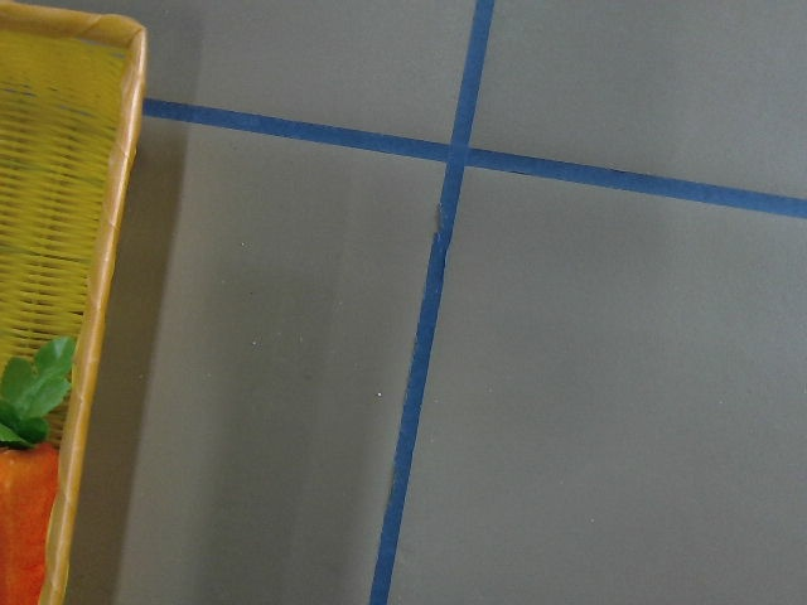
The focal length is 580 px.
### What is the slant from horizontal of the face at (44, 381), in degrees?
roughly 21 deg

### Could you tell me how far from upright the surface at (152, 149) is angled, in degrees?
roughly 90 deg

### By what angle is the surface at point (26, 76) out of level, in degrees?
roughly 65 deg

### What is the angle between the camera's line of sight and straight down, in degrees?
roughly 4 deg

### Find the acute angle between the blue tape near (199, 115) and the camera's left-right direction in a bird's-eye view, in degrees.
roughly 9 deg

